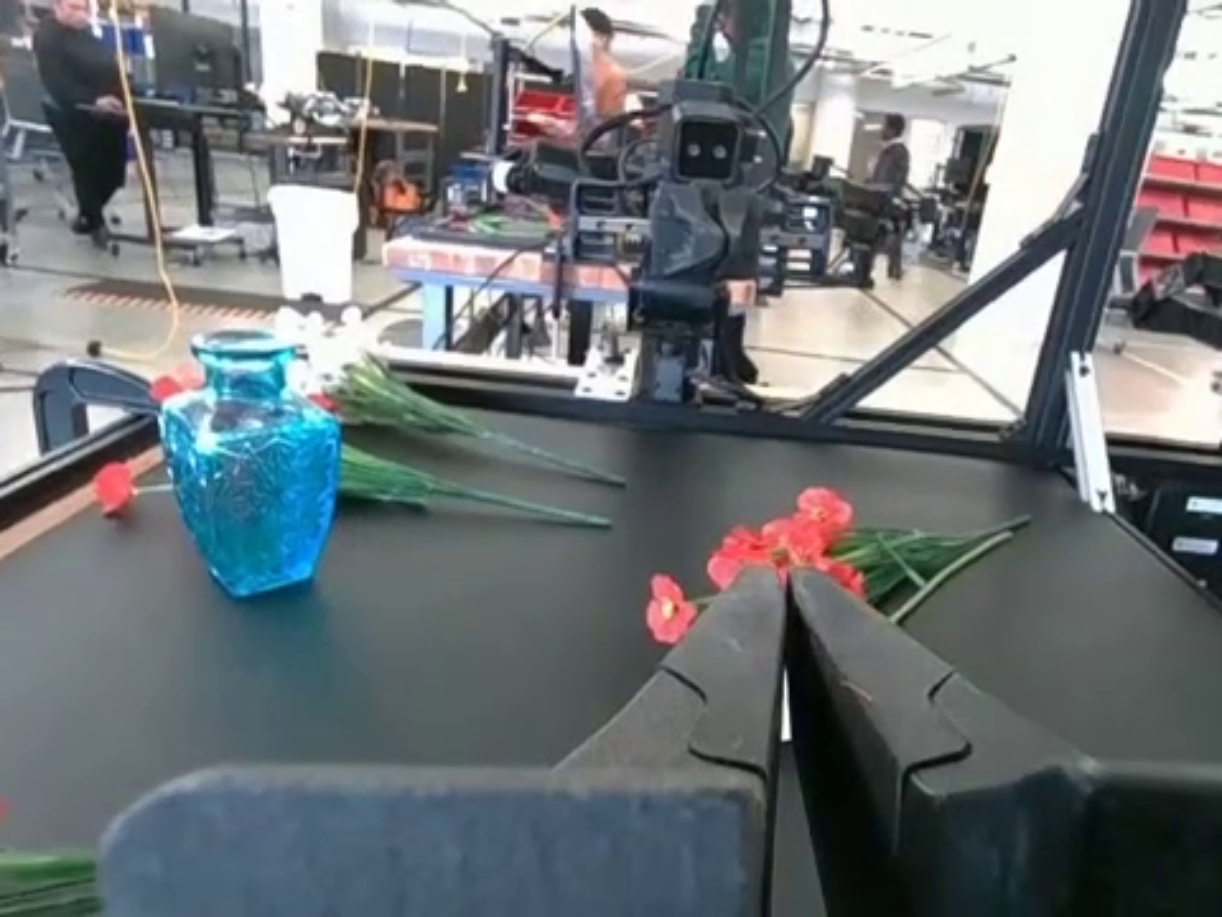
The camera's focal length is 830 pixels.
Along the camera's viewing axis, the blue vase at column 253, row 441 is 0.399 m out.
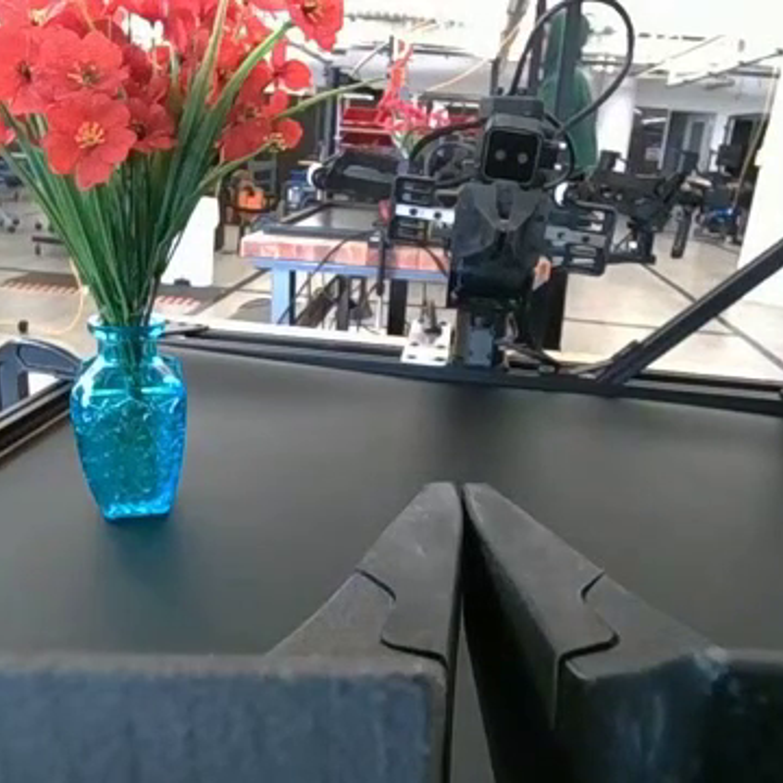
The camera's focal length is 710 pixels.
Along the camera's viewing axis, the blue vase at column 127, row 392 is 0.431 m out.
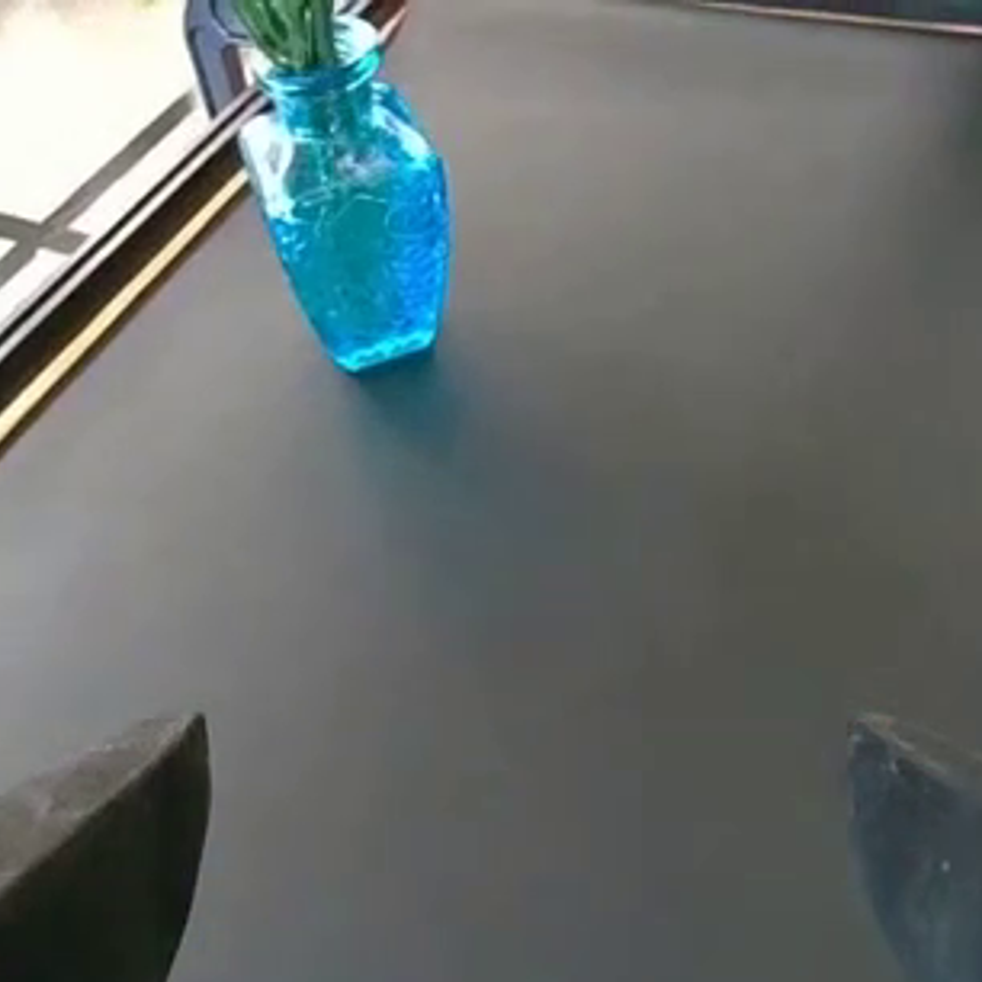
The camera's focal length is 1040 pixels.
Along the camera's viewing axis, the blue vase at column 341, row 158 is 0.378 m out.
